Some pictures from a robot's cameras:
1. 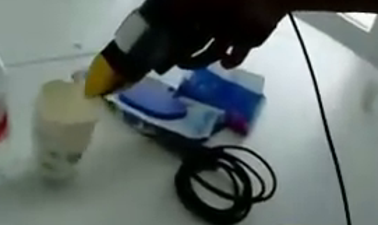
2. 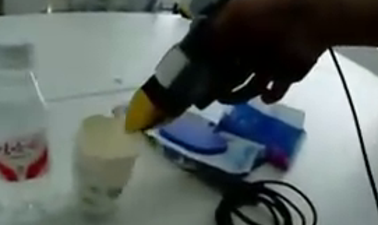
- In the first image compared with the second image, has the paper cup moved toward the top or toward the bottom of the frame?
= toward the top
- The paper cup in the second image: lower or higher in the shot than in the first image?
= lower
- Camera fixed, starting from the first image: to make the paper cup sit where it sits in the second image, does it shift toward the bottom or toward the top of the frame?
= toward the bottom
